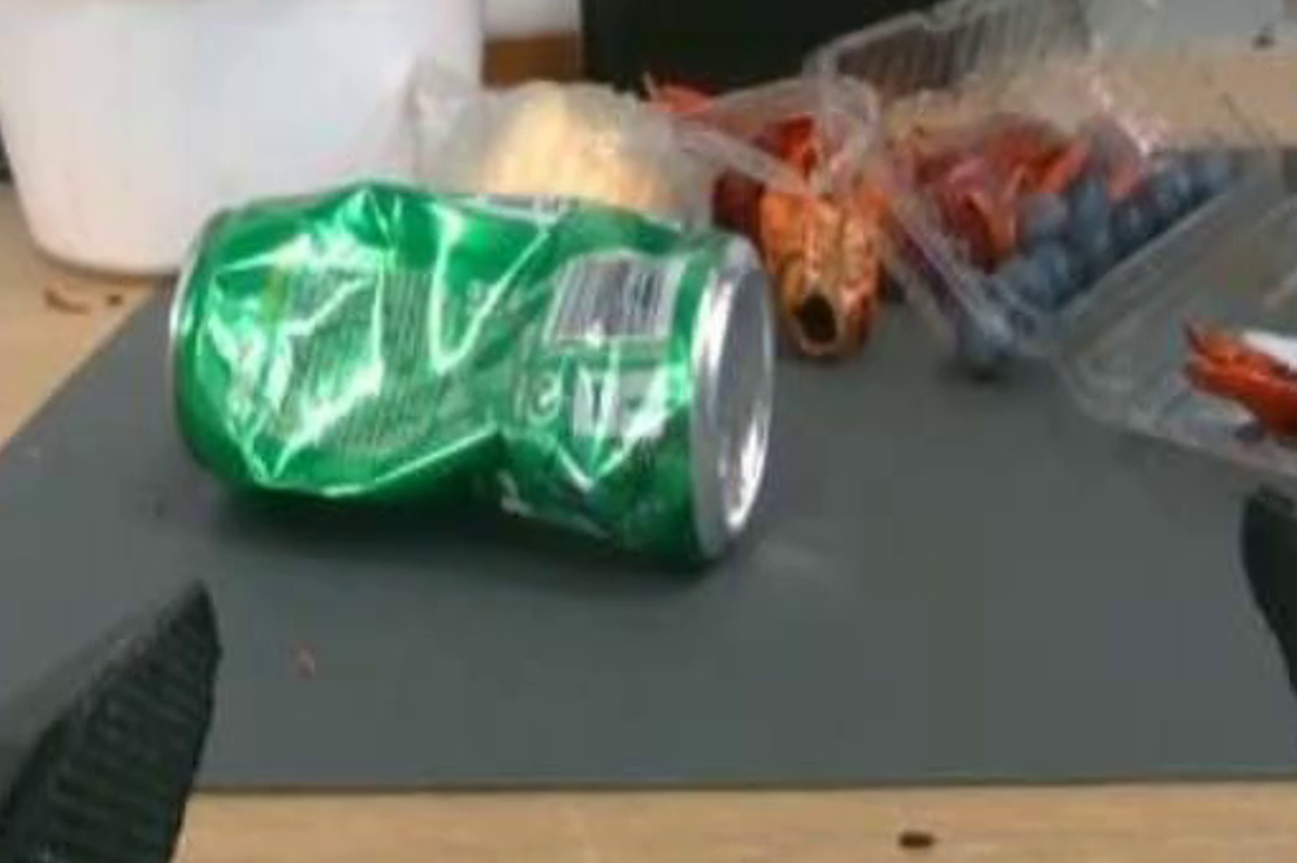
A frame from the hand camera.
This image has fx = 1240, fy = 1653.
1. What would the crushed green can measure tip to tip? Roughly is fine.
15 cm.
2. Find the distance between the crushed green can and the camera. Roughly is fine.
29 cm.
